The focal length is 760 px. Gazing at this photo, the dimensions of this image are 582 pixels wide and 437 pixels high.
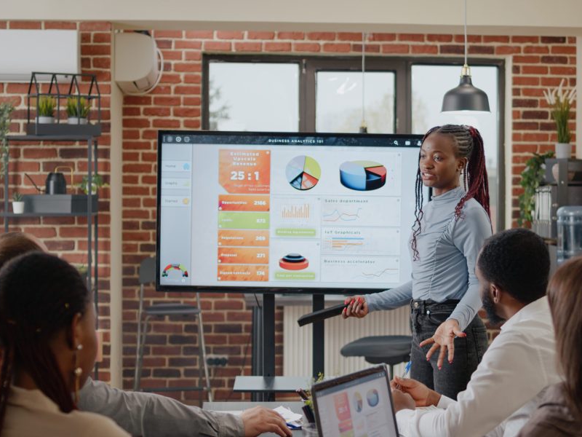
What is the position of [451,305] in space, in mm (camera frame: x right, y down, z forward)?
(530, 287, 2480)

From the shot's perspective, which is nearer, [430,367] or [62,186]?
[430,367]

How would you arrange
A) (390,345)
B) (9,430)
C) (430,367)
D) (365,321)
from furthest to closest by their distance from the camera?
(365,321), (390,345), (430,367), (9,430)

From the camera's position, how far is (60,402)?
4.05ft

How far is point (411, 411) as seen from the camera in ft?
6.23

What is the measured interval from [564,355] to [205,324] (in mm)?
4353

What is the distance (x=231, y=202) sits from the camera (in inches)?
113

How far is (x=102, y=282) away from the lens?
4.54 metres

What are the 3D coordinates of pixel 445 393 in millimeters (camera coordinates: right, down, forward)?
(484, 547, 2349)

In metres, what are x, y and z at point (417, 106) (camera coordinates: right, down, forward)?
(0.93, -0.82, 5.51)

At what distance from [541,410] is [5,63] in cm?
384

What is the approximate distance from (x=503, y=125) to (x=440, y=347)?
11.8ft

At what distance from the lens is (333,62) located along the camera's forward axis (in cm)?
549

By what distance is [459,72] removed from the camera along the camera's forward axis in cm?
553

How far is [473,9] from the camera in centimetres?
432

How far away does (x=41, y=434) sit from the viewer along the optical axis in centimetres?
120

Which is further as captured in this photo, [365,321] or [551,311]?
[365,321]

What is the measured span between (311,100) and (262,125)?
0.40 metres

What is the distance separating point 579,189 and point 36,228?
10.8 feet

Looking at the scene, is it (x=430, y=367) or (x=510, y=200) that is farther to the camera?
(x=510, y=200)

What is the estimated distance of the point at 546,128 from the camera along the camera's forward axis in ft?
17.9

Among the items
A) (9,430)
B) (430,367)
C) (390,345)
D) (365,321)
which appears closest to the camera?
(9,430)

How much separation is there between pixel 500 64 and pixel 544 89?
0.37m
